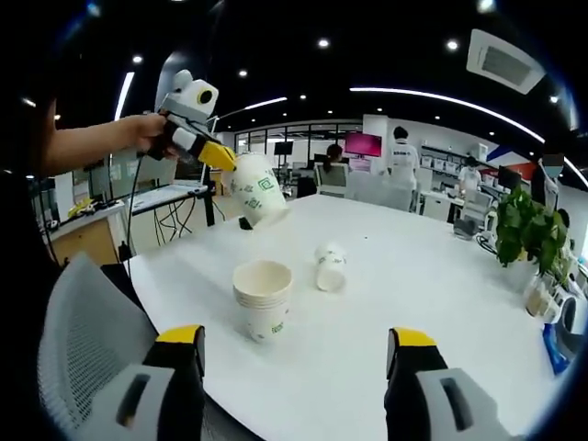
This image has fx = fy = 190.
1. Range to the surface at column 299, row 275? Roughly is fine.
417 mm
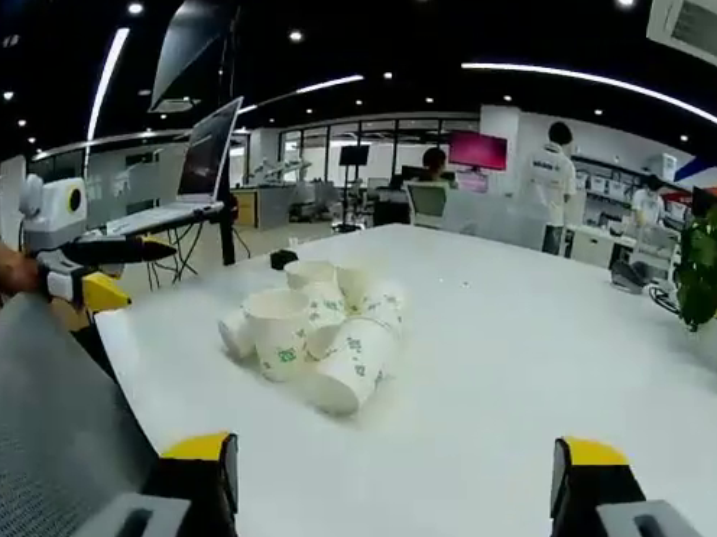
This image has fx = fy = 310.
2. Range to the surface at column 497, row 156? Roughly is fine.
2741 mm
